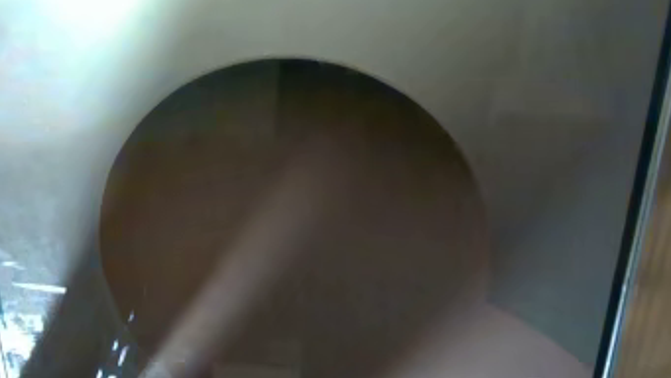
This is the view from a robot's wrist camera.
<question>Estimate how far from the lens point column 219, row 119 is.</question>
<answer>about 6.8 cm</answer>
<question>How long would a straight line from point column 219, row 119 to point column 6, row 87 be?</question>
<answer>about 2.2 cm</answer>
<question>Can you tell how far point column 376, row 225 is from the camera?</question>
<answer>about 7.2 cm</answer>
<question>How far does the camera sit from point column 516, row 182?</question>
<answer>about 7.0 cm</answer>
<question>Need depth of point column 6, row 87 from the camera.</question>
<answer>about 6.6 cm</answer>
<question>Give me the range from the camera to point column 178, row 107.</question>
<answer>about 6.7 cm</answer>
<question>Please compute the straight-line distance between point column 376, row 225 and point column 414, row 184.</question>
<answer>about 0.6 cm</answer>
